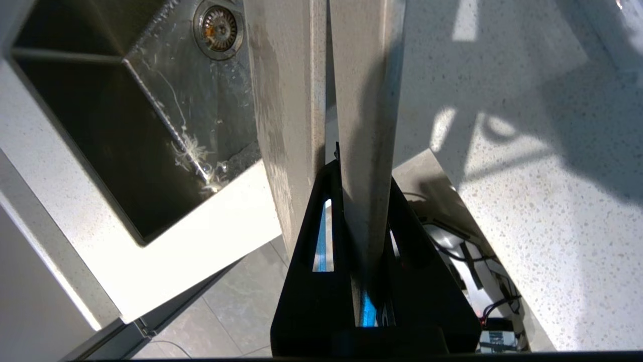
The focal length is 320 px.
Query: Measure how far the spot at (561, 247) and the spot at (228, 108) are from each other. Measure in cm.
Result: Roughly 65.3cm in a straight line.
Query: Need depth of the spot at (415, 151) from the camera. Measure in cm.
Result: Somewhere near 35.7cm.
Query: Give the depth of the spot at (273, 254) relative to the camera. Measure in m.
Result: It's roughly 1.565m from the lens.
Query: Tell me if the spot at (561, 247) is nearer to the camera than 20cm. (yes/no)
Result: no
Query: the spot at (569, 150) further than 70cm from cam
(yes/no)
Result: no
